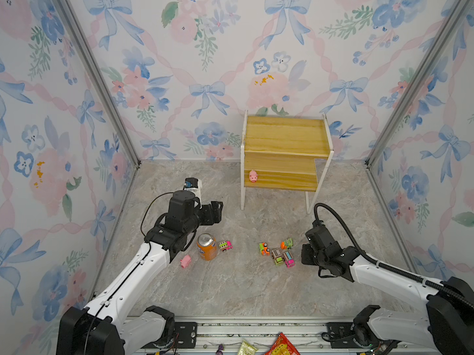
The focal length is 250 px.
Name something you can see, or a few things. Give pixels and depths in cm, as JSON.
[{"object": "pink pig toy", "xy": [186, 260], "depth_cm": 90.1}, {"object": "orange soda can", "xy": [206, 246], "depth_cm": 83.6}, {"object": "red snack packet", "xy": [281, 350], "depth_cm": 71.7}, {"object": "wooden two-tier shelf", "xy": [293, 153], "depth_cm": 79.7}, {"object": "pink green toy truck", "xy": [224, 245], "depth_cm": 91.7}, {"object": "grey green toy truck", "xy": [278, 257], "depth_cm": 88.8}]
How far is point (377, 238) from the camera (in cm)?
97.1
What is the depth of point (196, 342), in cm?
75.1
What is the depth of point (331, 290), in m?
0.850
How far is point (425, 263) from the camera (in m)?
0.907
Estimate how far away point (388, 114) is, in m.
1.052
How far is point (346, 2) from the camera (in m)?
0.766
